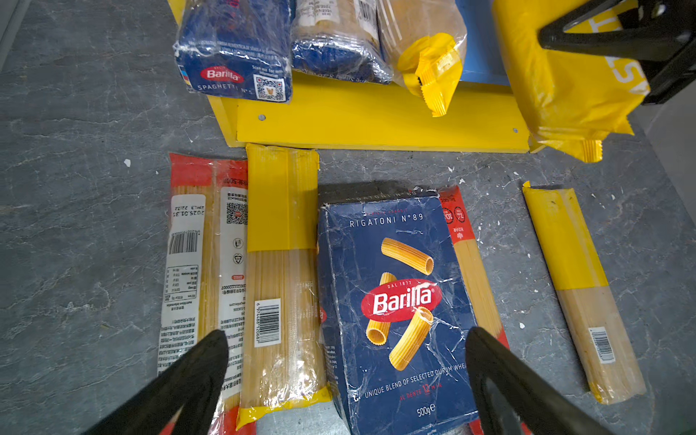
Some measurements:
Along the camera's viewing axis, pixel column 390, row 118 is 37.7 centimeters out.
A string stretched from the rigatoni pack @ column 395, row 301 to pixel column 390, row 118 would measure 25.6 centimeters.
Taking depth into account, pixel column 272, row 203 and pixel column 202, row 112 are 16.7 centimeters apart.
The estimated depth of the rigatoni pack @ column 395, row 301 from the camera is 24.2 centimeters.
